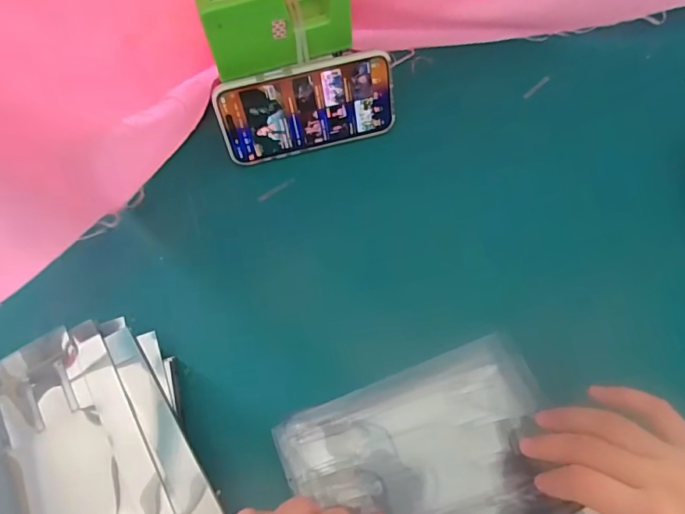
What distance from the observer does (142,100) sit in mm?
467

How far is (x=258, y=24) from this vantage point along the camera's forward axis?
0.395 metres

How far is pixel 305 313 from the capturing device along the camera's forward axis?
52.6 cm

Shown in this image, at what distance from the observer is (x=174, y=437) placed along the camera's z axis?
320mm

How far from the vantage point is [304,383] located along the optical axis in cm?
50.2

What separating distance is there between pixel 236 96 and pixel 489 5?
0.916ft

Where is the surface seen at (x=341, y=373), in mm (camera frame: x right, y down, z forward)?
(-1, 129, 517)

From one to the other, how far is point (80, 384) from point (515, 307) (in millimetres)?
410

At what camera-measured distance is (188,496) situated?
0.306m

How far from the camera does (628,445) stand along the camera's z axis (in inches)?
10.23

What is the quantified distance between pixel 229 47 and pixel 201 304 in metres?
0.242

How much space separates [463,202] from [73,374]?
1.354ft

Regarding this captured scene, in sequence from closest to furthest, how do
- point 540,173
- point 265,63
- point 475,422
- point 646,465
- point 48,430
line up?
point 646,465 < point 48,430 < point 475,422 < point 265,63 < point 540,173

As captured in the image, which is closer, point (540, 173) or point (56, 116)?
point (56, 116)

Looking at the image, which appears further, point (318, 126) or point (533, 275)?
point (533, 275)

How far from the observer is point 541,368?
1.579 feet

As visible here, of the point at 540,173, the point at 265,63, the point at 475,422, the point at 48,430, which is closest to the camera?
the point at 48,430

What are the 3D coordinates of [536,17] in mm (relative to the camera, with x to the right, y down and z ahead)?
(203, -250, 489)

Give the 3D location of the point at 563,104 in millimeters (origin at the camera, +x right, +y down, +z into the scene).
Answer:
(223, -154, 473)

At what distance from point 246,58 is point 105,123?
150 mm

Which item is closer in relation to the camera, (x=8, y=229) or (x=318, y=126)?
(x=8, y=229)

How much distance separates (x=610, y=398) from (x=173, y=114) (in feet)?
1.507

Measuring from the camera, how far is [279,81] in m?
0.407
